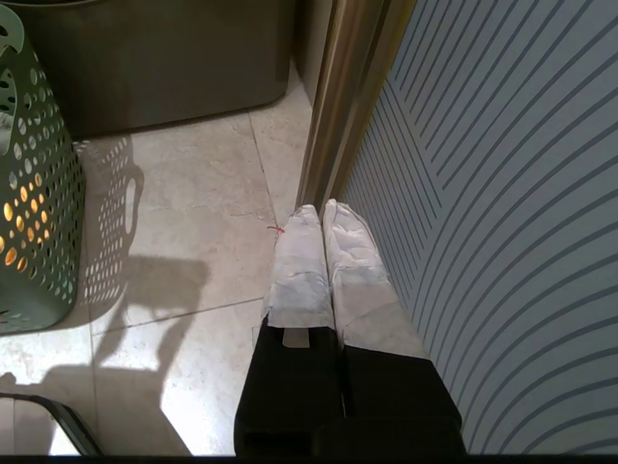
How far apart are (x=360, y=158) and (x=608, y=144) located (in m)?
0.279

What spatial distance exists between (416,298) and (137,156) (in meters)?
0.619

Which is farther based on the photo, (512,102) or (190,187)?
(190,187)

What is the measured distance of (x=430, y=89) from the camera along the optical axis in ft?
0.933

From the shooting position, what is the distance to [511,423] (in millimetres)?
261

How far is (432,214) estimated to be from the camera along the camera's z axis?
31.0 cm

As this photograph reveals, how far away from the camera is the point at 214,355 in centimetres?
64.0

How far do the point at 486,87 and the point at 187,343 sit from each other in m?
0.562

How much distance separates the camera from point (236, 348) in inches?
25.50

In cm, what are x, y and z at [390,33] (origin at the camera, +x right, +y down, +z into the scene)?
(5.9, -14.6, 30.9)

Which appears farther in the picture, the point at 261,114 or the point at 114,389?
the point at 261,114

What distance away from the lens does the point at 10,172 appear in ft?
1.445

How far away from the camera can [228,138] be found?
2.663 feet

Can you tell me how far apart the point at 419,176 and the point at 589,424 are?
0.601ft

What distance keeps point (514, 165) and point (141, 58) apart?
2.011ft

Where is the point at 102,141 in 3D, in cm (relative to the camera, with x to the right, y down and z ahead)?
(-39.9, -17.4, 77.7)

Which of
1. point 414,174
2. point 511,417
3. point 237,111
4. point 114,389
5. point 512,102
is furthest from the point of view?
point 237,111

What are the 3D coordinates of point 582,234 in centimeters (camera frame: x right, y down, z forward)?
(12.0, 0.1, 18.8)

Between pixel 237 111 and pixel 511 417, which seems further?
pixel 237 111

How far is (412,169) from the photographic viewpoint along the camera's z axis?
328 millimetres

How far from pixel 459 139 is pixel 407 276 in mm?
147

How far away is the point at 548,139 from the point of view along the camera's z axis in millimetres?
197

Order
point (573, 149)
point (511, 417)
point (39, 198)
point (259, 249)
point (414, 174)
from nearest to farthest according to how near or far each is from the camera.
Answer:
point (573, 149) → point (511, 417) → point (414, 174) → point (39, 198) → point (259, 249)
